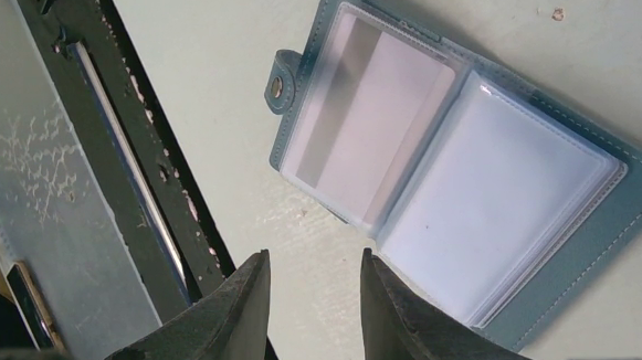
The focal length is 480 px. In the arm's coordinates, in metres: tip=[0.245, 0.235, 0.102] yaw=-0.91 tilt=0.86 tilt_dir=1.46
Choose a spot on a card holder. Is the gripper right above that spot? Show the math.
Card holder: pixel (498, 194)
Spot straight below the gripper: (430, 201)
Offset right in the image ≈ 0.029 m
Offset up in the image ≈ 0.009 m
Image right, in the arm's axes = (cos(yaw), sin(yaw)) = (cos(-0.91), sin(-0.91)) = (0.614, -0.790)
Image up, in the arm's axes = (-sin(yaw), cos(yaw)) = (0.790, 0.614)
Move = offset right × image right + offset up × image up = 0.029 × (0.614, -0.790) + 0.009 × (0.790, 0.614) = (0.025, -0.017) m
Goal = tip + move = (0.245, 0.235) + (0.025, -0.017) = (0.270, 0.218) m
Distance to move = √(0.025² + (-0.017)²) = 0.030 m
Lined up (within 0.02 m)? 0.030 ≥ 0.02, so no
